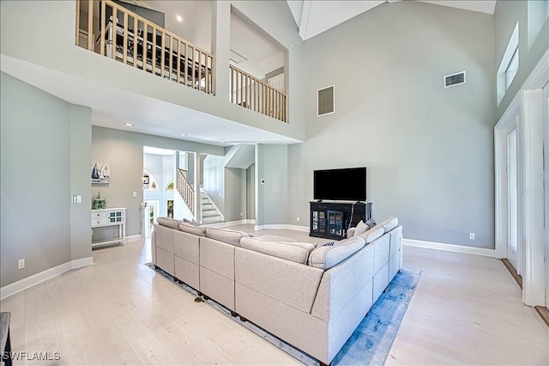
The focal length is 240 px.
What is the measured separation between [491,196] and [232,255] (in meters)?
4.56

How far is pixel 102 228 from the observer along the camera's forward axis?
507 centimetres

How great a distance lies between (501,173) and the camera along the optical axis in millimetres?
3883

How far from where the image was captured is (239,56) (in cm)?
669

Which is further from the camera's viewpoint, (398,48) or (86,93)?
(398,48)

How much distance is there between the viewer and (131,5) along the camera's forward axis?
173 inches

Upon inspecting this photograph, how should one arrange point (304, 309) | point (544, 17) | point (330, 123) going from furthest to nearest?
point (330, 123)
point (544, 17)
point (304, 309)

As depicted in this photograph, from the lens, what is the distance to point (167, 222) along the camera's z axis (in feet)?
11.4

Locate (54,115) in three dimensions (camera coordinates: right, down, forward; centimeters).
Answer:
(-315, -96, 337)

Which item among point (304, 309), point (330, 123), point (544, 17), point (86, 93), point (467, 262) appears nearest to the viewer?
point (304, 309)

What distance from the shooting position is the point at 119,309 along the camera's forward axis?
2.43m

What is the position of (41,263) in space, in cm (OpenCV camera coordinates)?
(-317, 109, 321)

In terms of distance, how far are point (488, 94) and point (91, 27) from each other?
600 centimetres

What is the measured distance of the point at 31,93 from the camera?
299cm

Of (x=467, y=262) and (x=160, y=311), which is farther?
(x=467, y=262)

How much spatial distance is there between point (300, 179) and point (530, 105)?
474cm

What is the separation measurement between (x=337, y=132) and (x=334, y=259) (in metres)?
4.72

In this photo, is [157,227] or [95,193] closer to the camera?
[157,227]

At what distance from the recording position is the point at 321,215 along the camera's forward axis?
5.81m

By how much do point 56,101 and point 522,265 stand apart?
20.5ft

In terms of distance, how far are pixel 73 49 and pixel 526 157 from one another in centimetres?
502

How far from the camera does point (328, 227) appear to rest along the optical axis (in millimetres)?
5664

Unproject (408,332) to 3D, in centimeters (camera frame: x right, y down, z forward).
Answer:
(117, 130, 204)
